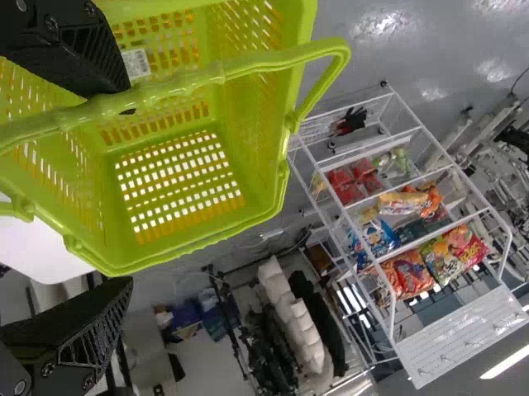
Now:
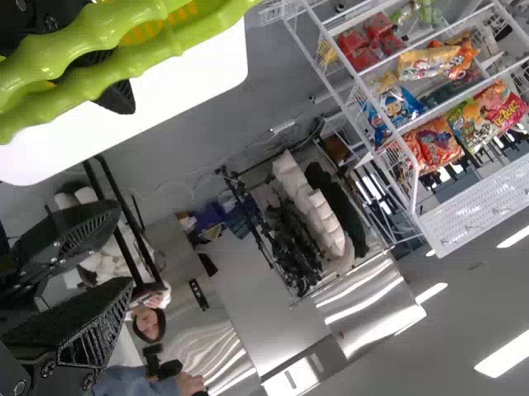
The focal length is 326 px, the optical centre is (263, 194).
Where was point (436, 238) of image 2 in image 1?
[413, 368]
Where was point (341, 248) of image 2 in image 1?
[320, 364]
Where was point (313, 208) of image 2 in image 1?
[294, 317]
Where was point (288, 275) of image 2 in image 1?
[263, 391]
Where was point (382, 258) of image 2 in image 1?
[361, 379]
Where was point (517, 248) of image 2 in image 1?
[501, 382]
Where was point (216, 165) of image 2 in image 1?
[204, 263]
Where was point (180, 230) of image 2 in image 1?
[155, 325]
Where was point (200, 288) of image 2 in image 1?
out of view
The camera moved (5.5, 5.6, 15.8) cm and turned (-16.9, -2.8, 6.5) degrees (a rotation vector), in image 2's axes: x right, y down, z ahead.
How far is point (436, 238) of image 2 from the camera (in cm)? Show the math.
Same point in image 1: (413, 368)
Lens distortion: small
Without the rotation = (413, 368) rotated by (16.9, 2.8, -6.5) degrees = (430, 244)
Parallax in x = 430 - 436 = -6 px, too small to triangulate
Depth by eye ≈ 139.1 cm
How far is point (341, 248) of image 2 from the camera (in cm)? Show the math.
Same point in image 1: (320, 364)
Lens distortion: small
Without the rotation = (320, 364) rotated by (16.9, 2.8, -6.5) degrees = (343, 249)
Parallax in x = 343 - 341 = 2 px, too small to triangulate
Depth by eye ≈ 313.3 cm
